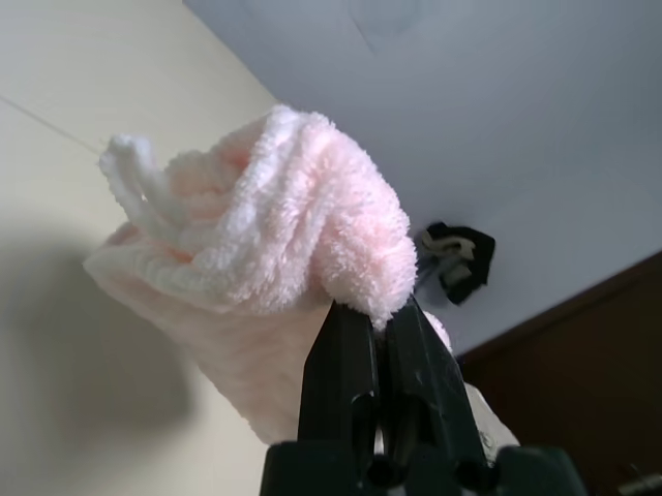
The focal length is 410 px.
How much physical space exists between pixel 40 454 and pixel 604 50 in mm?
1342

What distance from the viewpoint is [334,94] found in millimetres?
1018

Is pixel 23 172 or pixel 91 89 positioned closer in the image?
pixel 23 172

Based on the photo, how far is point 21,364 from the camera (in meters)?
0.197

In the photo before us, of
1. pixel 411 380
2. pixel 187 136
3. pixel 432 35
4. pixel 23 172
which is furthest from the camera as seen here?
pixel 432 35

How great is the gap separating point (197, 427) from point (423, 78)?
39.12 inches

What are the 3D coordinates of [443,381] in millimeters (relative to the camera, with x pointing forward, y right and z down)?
(78, 21, 25)

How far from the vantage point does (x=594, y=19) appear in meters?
0.986

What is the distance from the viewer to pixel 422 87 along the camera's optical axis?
1.040 m

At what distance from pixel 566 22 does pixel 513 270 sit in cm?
79.8

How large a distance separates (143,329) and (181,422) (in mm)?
65

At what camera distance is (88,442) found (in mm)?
203

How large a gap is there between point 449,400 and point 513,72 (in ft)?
3.871

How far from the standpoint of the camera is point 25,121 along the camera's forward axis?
0.282 metres

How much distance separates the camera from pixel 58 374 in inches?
8.21

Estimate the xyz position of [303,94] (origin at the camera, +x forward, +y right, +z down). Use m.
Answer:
(1.001, -0.070, -0.391)

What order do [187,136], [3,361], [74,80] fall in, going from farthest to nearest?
[187,136]
[74,80]
[3,361]

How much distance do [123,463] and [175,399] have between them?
0.053 metres

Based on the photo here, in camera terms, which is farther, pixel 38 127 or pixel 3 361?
pixel 38 127

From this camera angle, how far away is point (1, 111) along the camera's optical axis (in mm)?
270

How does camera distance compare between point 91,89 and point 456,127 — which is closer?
point 91,89

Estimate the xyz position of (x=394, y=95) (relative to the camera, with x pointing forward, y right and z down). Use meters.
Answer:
(1.044, 0.160, -0.405)

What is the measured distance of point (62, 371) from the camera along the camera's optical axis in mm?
211
